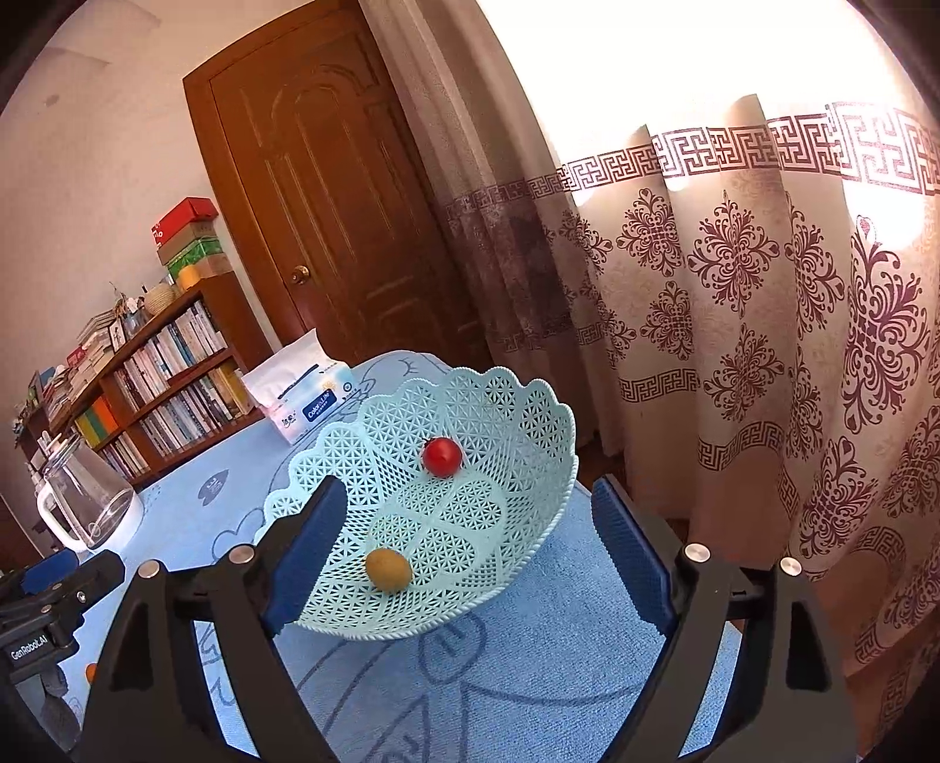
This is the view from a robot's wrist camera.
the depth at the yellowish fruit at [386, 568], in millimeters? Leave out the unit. 181
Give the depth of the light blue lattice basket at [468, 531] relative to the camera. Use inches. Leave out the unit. 8.5
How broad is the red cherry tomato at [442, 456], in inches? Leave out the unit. 1.2
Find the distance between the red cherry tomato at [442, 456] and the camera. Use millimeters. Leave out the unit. 260
